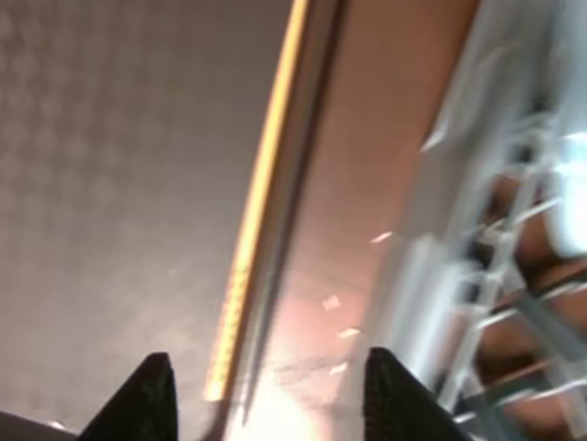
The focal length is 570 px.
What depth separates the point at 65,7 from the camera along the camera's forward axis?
27.3 centimetres

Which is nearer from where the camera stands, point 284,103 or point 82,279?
point 284,103

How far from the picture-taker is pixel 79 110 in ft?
0.92

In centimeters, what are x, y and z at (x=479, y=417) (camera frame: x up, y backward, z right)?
(-9.2, -27.2, 8.7)

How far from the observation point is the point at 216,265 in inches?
11.18

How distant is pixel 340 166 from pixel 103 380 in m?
0.17

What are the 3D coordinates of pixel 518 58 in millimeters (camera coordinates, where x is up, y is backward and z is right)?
(52, -181, 72)

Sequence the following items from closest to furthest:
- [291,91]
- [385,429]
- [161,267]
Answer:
[385,429] → [291,91] → [161,267]

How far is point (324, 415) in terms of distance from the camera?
0.967ft

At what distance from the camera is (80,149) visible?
0.28 m

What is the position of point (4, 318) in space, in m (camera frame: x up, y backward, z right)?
(-0.053, -0.302, -0.156)

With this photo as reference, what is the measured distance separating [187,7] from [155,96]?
1.79 inches

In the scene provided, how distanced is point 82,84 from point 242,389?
0.572 feet

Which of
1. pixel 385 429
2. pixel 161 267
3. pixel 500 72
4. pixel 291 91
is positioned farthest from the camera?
pixel 161 267

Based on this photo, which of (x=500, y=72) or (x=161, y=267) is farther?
(x=161, y=267)

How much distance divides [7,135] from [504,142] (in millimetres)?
241

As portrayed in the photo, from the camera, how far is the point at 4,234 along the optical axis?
29.4cm

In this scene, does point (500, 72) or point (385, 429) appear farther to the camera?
point (500, 72)

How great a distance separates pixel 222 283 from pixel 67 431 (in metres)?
0.12

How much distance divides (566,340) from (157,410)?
23.7 centimetres

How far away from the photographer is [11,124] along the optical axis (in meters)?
0.28

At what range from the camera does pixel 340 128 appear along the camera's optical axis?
0.27 metres

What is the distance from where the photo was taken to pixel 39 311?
299 mm
